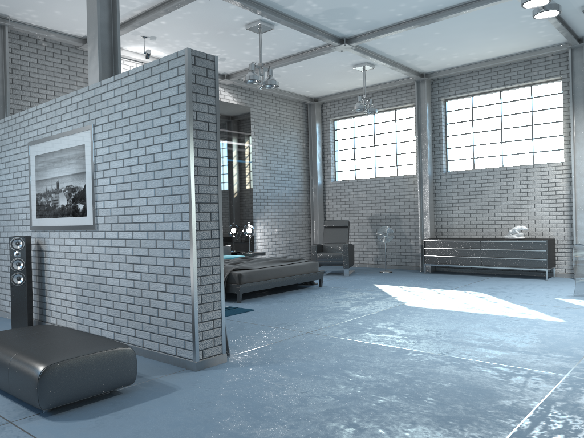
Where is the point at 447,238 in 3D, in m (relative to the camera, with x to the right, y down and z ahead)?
(3.10, 0.38, 10.06)

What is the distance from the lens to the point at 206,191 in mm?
4024

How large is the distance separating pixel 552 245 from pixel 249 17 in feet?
20.6

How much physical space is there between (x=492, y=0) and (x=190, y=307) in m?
5.57

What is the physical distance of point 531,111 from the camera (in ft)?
30.4

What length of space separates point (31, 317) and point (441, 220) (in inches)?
300

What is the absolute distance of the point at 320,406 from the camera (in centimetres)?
311

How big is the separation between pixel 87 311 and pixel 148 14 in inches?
161

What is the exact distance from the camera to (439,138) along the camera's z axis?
1026cm

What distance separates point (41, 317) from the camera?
5706 mm

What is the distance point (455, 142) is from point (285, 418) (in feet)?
27.8

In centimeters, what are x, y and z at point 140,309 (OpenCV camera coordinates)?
(-132, 79, 440)

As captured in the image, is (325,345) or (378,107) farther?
(378,107)

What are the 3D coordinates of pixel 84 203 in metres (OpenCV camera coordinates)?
(-2.04, -0.15, 4.98)

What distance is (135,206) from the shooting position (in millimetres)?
4417

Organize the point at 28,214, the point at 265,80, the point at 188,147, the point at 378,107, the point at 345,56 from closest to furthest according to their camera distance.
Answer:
the point at 188,147
the point at 28,214
the point at 265,80
the point at 345,56
the point at 378,107

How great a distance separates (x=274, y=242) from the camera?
36.8 ft

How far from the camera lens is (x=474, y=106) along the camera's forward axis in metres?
9.97

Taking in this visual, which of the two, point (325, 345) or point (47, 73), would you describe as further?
point (47, 73)

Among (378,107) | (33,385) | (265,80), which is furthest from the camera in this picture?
(378,107)

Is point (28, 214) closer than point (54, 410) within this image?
No

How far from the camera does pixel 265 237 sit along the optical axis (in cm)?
1102

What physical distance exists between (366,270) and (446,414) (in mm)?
7996
